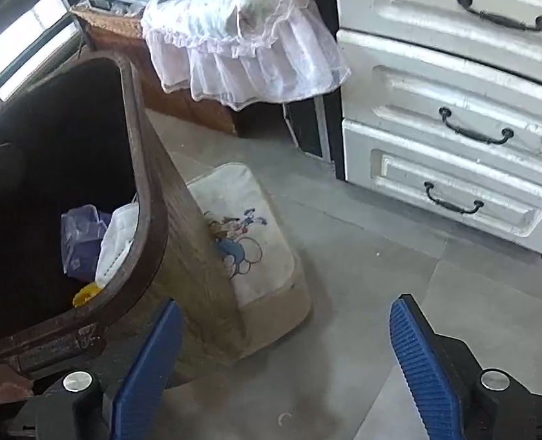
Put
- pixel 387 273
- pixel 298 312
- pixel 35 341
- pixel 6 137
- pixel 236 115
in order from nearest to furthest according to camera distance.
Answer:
pixel 35 341
pixel 6 137
pixel 298 312
pixel 387 273
pixel 236 115

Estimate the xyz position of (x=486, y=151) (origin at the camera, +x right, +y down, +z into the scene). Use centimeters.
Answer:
(31.8, -10.0, 52.1)

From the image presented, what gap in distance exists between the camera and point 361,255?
77.9cm

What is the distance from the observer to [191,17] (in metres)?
0.57

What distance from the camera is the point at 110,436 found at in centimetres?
6.5

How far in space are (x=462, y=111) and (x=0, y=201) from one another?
59.0 centimetres

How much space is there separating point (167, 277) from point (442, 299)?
583 mm

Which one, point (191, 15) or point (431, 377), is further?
point (191, 15)

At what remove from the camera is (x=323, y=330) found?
71.7cm

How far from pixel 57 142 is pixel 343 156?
1.749 ft

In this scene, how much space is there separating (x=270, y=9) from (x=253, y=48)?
7.2cm

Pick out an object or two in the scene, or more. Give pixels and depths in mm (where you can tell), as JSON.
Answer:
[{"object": "mask", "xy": [116, 242]}, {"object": "bin", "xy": [152, 207], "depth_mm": 249}, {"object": "cartoon-print cushion", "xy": [249, 239], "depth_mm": 583}, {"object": "lace-covered box", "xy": [242, 39]}]

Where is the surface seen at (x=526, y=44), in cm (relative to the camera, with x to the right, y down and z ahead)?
(29.8, -20.4, 36.3)

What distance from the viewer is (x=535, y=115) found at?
16.62 inches

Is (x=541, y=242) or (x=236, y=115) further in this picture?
(x=236, y=115)

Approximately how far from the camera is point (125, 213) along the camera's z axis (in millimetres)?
394

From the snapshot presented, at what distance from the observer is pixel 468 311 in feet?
2.20

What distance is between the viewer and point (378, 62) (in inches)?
19.70
